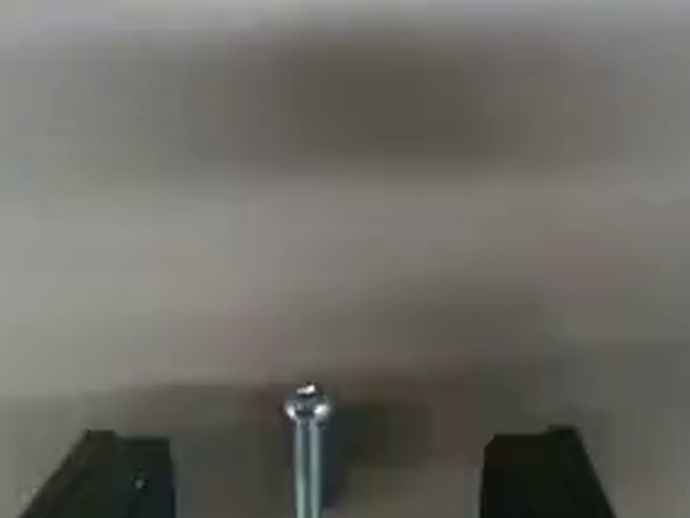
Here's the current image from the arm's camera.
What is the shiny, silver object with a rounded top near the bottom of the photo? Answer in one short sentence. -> It looks like a metal screw or bolt.
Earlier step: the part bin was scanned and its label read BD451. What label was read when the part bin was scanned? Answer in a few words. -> BD451
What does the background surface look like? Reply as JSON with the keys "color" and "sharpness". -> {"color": "greyish brown", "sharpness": "blurry"}
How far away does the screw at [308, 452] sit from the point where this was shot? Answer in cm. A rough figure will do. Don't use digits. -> eighteen centimetres
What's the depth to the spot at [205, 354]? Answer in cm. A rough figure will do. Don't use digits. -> eighteen centimetres
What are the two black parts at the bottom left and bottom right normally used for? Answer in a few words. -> Gripping and holding objects
